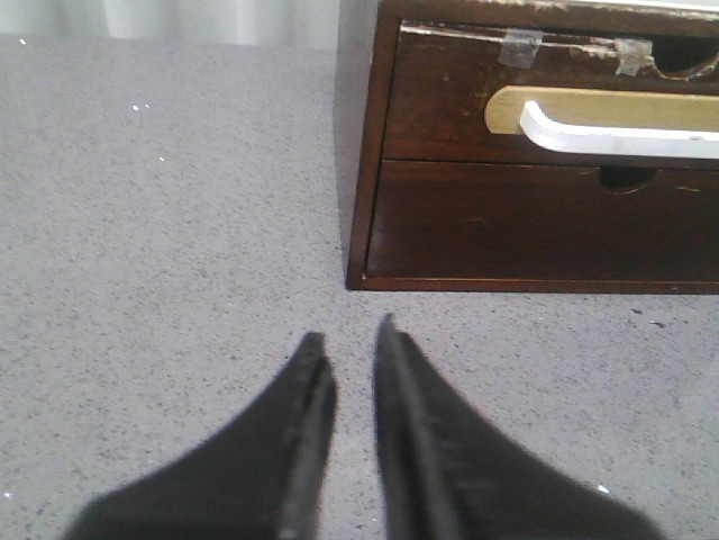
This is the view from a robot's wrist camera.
the drawer at (539,219) compared to the white handle at (612,140), nearer: white handle
camera-to-point (518,471) distance (centimetres): 6.6
distance camera to point (515,315) (centimetres): 40.6
point (251,449)-to-point (132,422) depth gap (centimetres): 24.8
estimated depth of point (528,126) (centimetres): 30.6
point (686,142)/point (381,194) closer to camera: point (686,142)
